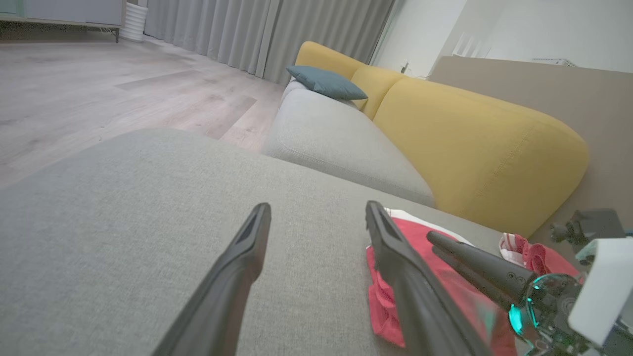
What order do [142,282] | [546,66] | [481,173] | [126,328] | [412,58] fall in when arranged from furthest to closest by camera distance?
[412,58]
[546,66]
[481,173]
[142,282]
[126,328]

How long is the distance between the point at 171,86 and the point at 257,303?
79.32 inches

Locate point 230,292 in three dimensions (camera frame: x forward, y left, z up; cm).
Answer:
(6.6, 2.4, -2.9)

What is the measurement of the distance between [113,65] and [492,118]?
2.350 m

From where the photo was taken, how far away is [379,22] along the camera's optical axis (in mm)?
3225

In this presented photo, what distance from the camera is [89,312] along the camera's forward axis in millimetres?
160

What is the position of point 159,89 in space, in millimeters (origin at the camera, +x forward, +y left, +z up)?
(1618, 1067, 680)

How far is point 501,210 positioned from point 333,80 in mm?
1388

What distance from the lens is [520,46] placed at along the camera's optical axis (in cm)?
138.3

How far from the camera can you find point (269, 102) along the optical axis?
2.417 metres

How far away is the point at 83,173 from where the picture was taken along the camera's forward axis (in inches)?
10.62

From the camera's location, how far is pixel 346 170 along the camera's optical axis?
0.692m

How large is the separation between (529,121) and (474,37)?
1.441 metres

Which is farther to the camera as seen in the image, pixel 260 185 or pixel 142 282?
pixel 260 185

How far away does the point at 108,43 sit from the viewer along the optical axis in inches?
84.31

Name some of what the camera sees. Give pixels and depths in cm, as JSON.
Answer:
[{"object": "garment", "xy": [381, 297], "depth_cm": 22.8}, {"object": "yellow backrest", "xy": [469, 144], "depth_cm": 76.9}]

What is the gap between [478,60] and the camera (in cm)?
130.6

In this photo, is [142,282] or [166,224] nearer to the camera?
[142,282]
